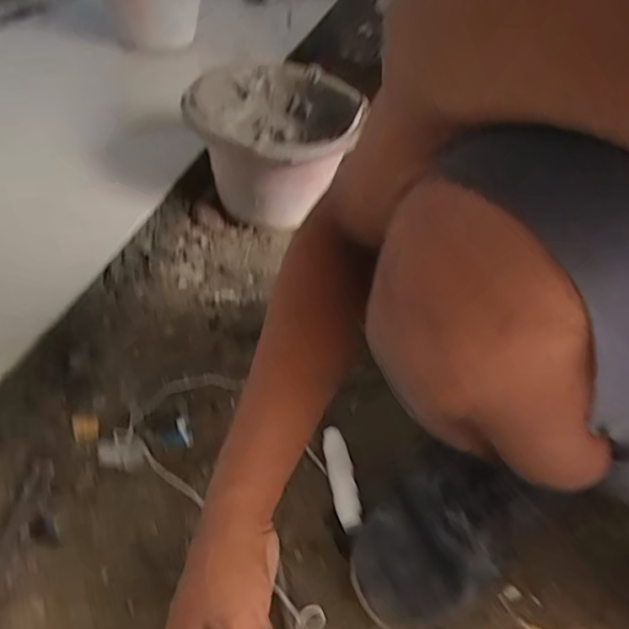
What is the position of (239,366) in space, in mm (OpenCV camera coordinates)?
(-83, 58, 599)

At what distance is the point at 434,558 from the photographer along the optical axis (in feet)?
1.412

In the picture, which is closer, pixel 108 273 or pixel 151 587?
pixel 151 587

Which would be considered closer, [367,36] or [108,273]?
[108,273]

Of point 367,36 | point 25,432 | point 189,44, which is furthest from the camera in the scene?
point 367,36

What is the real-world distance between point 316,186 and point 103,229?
625 millimetres

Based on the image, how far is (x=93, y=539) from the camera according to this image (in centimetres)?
45.4

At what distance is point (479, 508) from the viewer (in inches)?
17.24

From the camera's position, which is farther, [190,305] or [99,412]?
[190,305]

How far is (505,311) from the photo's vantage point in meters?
0.181

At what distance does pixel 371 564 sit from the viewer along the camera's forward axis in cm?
42.9

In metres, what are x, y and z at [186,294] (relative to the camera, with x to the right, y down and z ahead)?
(-0.163, -0.025, 0.684)

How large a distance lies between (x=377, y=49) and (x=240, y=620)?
1.439 meters

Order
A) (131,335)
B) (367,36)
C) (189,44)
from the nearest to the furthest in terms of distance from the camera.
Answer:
(131,335) → (189,44) → (367,36)

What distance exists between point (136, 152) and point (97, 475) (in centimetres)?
70.4

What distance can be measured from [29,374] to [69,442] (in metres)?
0.079

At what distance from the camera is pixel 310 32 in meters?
1.451

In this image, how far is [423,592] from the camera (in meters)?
0.417

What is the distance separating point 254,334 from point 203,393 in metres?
0.112

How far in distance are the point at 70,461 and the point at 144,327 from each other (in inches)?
7.54

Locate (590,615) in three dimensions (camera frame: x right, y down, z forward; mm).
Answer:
(239, 261, 465)

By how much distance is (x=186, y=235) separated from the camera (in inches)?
30.21

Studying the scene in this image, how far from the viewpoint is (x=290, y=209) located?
784 mm
